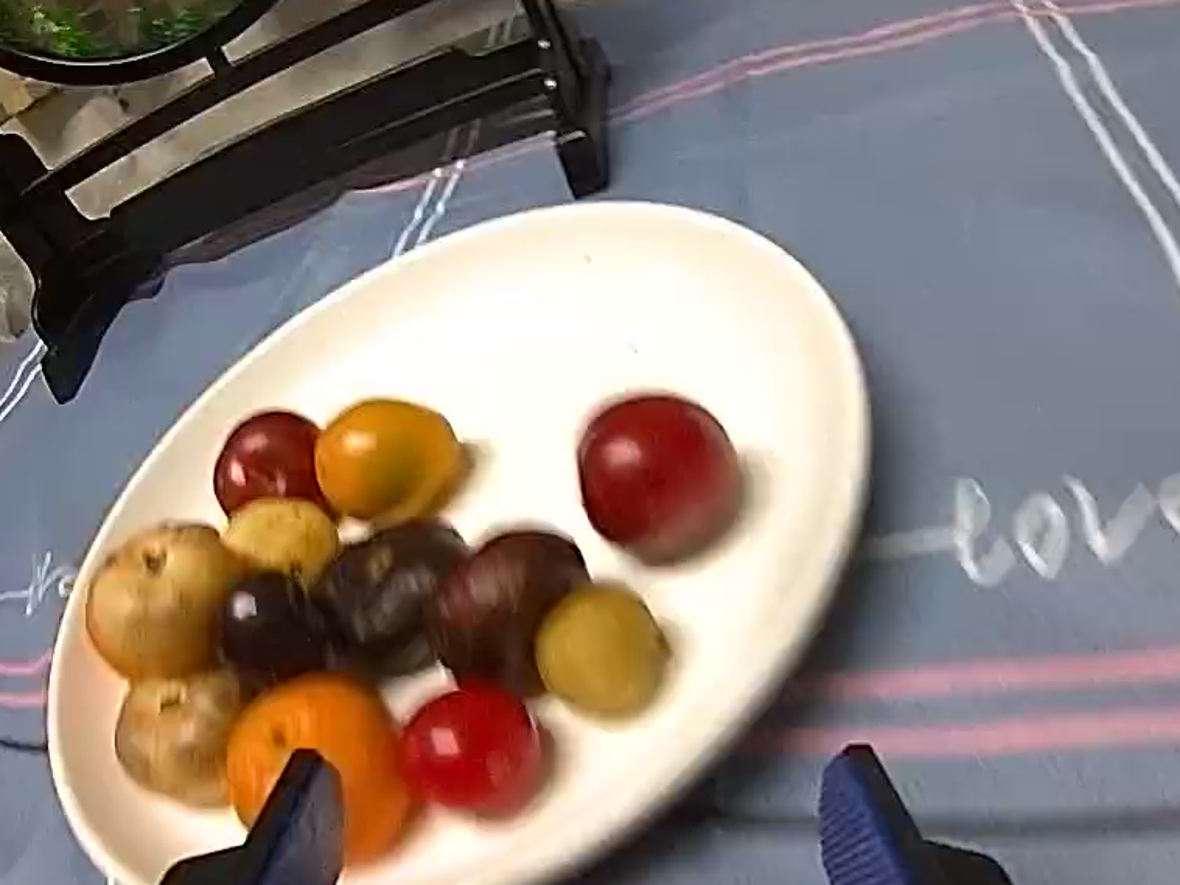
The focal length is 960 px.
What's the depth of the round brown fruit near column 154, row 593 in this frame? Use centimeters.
~22.2 cm
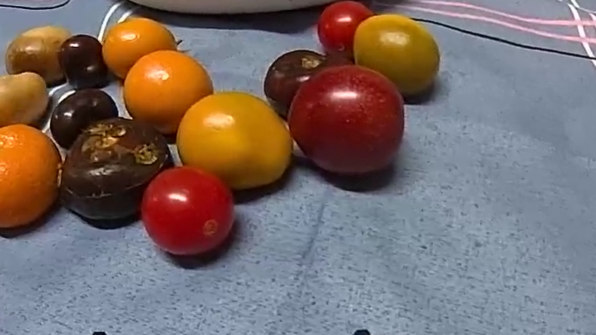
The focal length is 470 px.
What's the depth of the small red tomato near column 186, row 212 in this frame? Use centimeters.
~14.2 cm
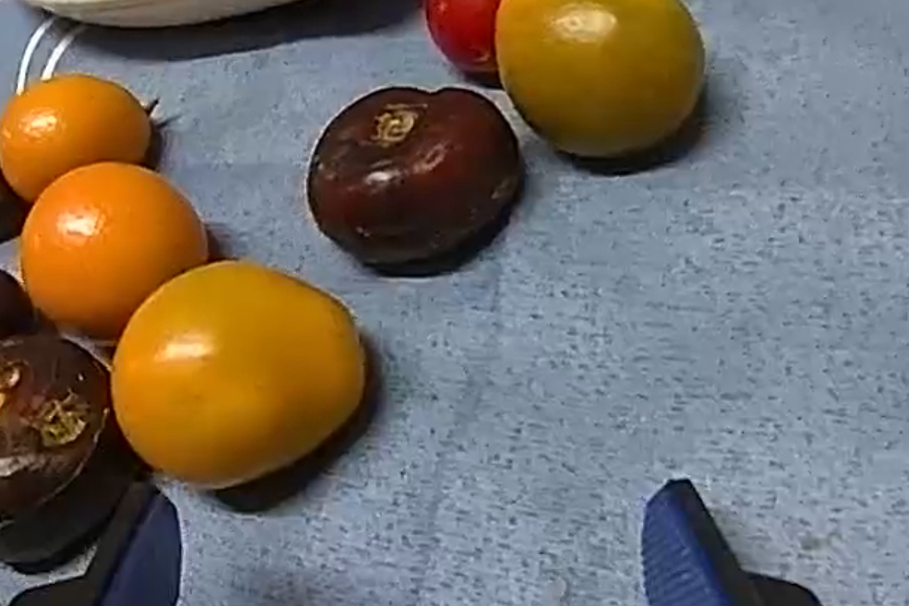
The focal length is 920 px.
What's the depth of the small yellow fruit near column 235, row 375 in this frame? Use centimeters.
~13.6 cm
